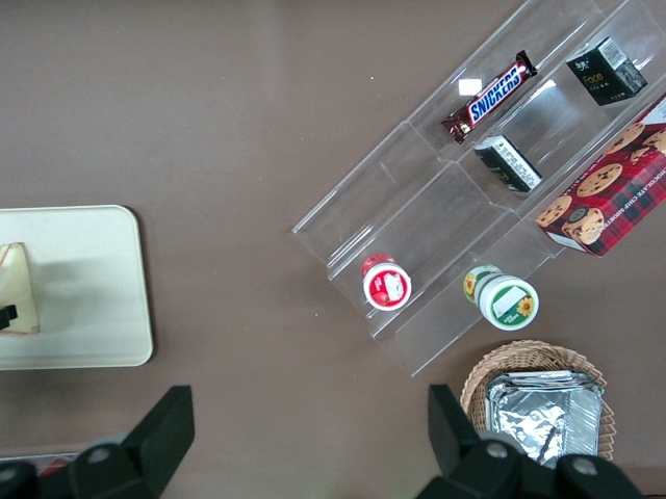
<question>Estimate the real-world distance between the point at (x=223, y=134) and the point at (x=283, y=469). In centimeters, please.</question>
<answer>Estimated: 54.4 cm.</answer>
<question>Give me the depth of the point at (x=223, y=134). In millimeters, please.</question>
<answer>I'd estimate 595 mm.</answer>
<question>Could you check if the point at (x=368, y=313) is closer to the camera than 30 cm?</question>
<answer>no</answer>
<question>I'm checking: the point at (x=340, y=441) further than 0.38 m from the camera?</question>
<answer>yes</answer>
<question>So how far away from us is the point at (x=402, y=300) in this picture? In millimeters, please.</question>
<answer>Its depth is about 423 mm.</answer>
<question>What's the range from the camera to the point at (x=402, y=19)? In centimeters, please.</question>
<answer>About 56.2 cm from the camera.</answer>
